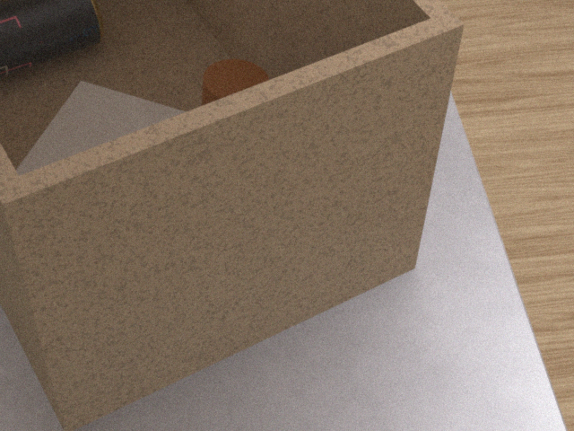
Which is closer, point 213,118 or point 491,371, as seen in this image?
point 213,118

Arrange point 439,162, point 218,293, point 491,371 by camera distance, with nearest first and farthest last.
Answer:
point 218,293 < point 491,371 < point 439,162

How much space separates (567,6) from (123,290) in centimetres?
148.3

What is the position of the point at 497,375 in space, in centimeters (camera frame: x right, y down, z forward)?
(13.6, 10.3, 70.0)

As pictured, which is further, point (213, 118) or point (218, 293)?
point (218, 293)

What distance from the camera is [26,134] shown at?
818 mm

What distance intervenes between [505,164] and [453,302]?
956 millimetres

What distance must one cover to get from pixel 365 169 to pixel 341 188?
18mm

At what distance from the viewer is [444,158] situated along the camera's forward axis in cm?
81.9

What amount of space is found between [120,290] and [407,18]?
0.718 ft

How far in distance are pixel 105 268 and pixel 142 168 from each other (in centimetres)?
6.9

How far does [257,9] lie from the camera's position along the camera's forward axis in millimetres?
790

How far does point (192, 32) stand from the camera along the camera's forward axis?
0.896 meters

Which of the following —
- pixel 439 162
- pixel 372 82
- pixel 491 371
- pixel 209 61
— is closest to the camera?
pixel 372 82

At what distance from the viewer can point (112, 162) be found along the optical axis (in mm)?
514

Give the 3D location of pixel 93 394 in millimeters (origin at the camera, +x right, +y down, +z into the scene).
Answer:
(-116, 107, 650)

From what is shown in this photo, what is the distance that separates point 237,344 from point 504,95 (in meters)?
1.154

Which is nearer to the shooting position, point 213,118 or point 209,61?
point 213,118

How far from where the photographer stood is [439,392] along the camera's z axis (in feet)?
2.267

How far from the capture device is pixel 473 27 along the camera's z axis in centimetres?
185.3

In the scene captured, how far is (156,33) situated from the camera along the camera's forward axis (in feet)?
2.932

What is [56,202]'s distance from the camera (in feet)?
1.682

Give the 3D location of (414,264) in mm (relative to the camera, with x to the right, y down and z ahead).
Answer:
(88, 34, 748)
